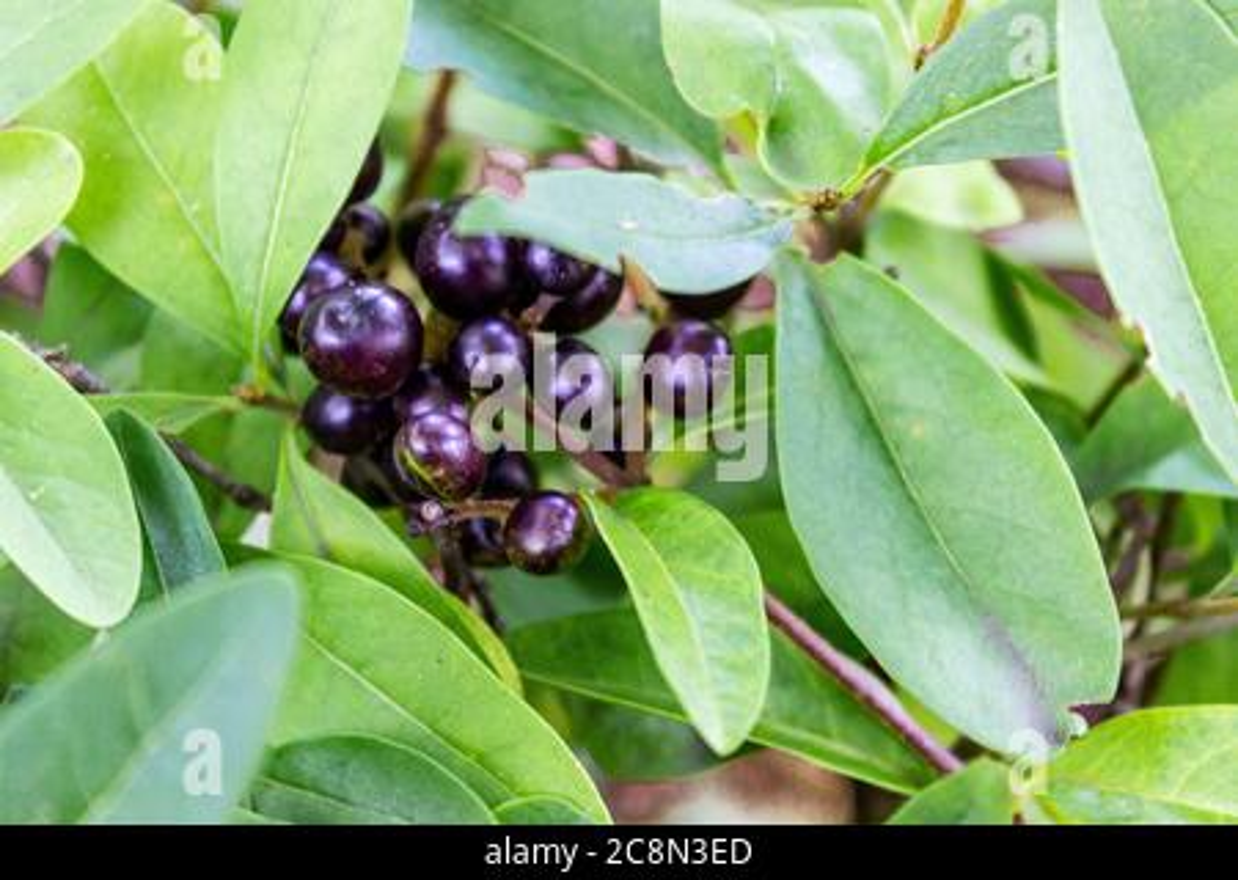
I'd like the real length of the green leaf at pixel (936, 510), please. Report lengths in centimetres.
3.3
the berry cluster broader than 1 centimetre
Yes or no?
Yes
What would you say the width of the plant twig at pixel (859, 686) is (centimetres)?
0.2
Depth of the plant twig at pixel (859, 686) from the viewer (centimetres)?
19.3
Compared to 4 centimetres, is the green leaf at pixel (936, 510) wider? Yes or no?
No
